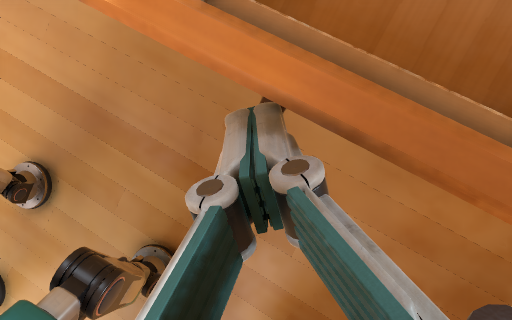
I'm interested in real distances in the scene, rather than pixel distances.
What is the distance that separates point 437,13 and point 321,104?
0.710ft

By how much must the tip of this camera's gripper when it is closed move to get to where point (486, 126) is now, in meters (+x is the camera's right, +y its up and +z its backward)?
(0.073, 0.005, 0.039)

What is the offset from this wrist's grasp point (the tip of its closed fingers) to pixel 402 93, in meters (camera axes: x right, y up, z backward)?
(0.048, 0.017, 0.033)

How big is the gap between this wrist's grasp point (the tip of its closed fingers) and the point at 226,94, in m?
0.576

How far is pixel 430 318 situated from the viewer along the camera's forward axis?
0.078 metres

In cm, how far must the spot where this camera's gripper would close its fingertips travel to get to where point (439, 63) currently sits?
18.6

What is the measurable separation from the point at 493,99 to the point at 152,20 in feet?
0.801

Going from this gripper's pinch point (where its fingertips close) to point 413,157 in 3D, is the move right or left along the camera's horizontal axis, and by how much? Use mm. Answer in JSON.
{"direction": "right", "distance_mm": 44}

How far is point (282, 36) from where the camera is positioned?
5.94 inches

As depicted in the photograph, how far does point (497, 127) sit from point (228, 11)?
10.2 centimetres

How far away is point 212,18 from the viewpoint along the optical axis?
0.135m

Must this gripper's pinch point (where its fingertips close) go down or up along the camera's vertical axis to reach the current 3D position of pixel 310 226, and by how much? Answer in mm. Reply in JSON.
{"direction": "down", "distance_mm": 23}

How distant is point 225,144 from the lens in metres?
0.154

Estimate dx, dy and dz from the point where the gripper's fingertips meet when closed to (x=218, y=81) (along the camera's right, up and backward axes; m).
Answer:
(-0.069, 0.135, -0.566)

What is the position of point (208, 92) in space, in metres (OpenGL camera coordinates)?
(-0.086, 0.122, -0.744)

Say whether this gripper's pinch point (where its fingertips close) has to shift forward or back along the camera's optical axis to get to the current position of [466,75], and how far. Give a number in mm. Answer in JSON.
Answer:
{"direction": "forward", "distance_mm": 115}

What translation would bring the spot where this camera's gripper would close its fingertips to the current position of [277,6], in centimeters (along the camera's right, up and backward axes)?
(1.5, 11.4, -15.1)

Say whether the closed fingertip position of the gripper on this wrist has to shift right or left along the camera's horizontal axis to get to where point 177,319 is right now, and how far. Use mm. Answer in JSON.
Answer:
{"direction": "left", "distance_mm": 19}

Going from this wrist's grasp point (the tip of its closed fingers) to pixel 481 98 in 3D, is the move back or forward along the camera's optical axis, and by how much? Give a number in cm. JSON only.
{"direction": "forward", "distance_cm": 11.2}

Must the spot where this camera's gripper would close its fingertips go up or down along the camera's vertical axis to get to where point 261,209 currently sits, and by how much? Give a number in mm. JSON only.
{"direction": "down", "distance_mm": 22}
